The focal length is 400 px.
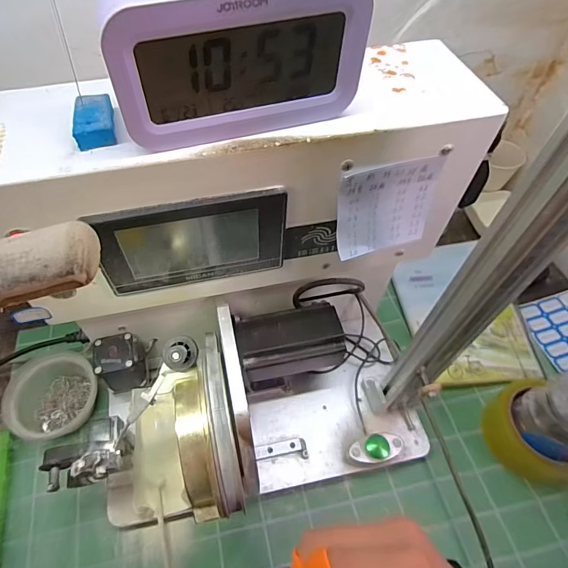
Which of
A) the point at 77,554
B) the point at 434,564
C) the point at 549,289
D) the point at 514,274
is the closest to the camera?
the point at 434,564

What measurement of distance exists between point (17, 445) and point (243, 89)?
468 millimetres

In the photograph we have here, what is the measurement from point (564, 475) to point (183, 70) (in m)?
0.51

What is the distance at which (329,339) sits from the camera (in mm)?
418

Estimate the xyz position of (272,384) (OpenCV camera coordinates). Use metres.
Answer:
(-0.016, 0.119, 0.482)

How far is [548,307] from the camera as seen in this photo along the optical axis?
586 mm

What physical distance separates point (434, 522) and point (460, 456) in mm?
79

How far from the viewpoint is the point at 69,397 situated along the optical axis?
1.517ft

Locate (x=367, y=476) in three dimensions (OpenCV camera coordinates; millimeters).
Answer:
(89, 210, 458)

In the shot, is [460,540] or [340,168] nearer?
[340,168]

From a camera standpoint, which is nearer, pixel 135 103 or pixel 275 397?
pixel 135 103

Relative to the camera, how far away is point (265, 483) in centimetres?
42.7

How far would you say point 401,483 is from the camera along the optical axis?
458 millimetres

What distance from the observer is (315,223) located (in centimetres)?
29.7

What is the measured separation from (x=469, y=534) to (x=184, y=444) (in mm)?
325

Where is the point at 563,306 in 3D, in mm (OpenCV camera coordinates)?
(377, 29, 579)

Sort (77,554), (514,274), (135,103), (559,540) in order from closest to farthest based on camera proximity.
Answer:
1. (135,103)
2. (514,274)
3. (77,554)
4. (559,540)

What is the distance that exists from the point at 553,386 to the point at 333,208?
0.29 m

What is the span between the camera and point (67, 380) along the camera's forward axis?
47.9cm

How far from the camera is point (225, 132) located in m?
0.23

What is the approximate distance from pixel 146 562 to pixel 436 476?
31.8 centimetres

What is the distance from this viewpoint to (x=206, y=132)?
8.96 inches

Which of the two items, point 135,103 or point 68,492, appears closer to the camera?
point 135,103
